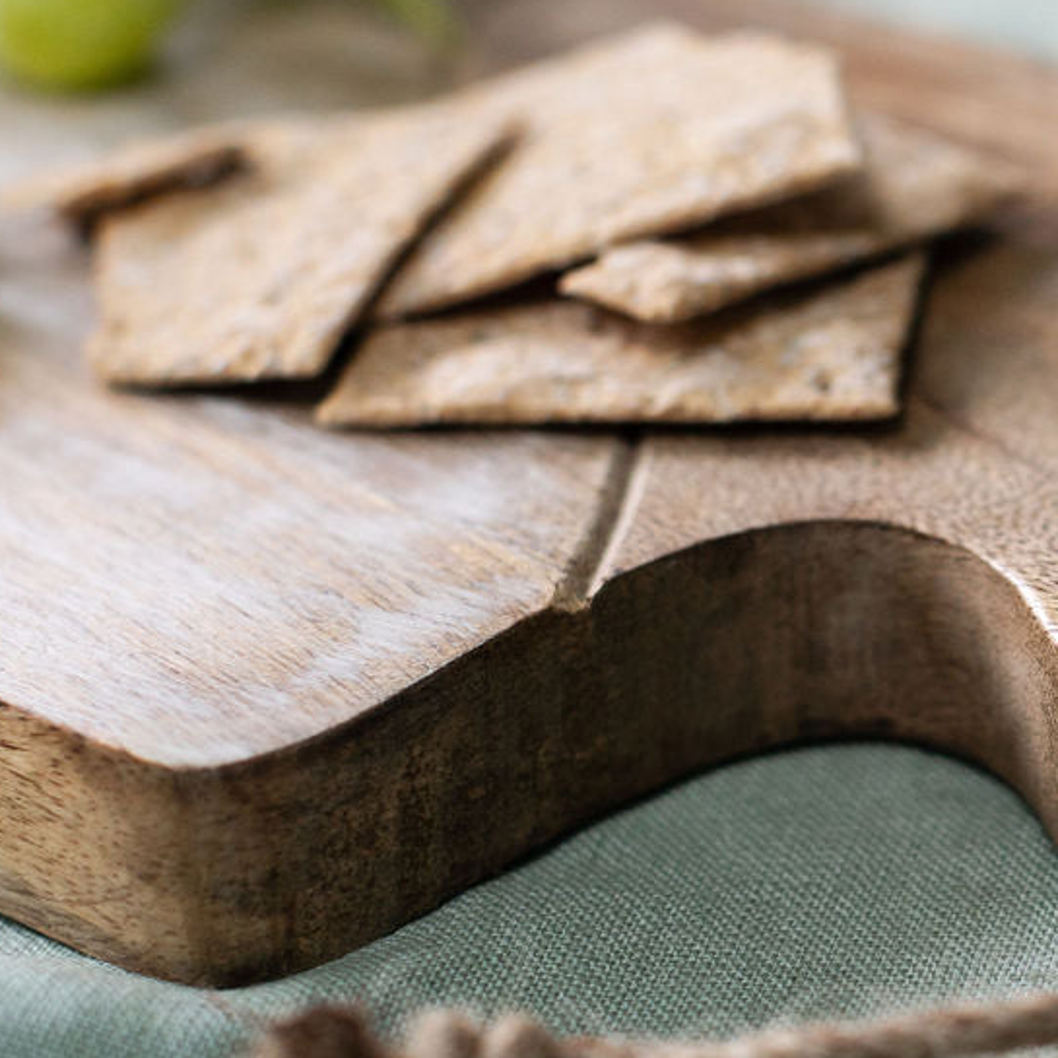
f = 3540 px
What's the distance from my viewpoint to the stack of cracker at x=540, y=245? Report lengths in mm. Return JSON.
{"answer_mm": 357}

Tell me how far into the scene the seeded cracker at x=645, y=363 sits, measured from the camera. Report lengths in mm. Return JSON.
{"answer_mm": 348}

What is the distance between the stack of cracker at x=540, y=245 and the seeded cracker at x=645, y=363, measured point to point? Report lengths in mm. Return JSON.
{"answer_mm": 19}

